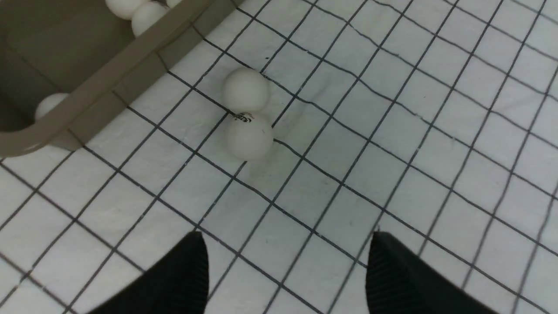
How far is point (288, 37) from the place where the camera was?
41.1 cm

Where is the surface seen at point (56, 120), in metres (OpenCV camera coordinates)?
(-0.146, -0.027, 0.257)

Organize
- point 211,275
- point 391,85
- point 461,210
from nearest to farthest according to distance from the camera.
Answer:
1. point 211,275
2. point 461,210
3. point 391,85

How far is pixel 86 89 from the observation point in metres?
0.271

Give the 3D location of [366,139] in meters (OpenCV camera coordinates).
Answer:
(0.080, -0.021, 0.371)

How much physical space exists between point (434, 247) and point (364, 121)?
13.1 centimetres

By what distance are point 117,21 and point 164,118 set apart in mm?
124

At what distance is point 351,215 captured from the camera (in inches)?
13.41

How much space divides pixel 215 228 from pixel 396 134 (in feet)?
0.626

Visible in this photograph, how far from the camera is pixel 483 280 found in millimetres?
329

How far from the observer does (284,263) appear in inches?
12.53

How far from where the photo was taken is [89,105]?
266 mm

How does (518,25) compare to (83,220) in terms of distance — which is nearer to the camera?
(83,220)

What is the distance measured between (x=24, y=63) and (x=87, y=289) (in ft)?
0.736

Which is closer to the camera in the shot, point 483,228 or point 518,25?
point 483,228

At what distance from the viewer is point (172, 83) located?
377mm

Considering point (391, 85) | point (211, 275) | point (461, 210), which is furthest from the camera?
point (391, 85)

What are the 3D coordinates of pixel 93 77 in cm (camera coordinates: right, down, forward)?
(-13.2, -5.9, 27.8)

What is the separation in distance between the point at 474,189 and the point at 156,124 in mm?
296

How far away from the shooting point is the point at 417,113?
0.388m

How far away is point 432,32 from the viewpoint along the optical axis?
1.421ft

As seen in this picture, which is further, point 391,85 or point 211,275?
point 391,85

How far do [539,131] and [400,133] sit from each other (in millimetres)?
143
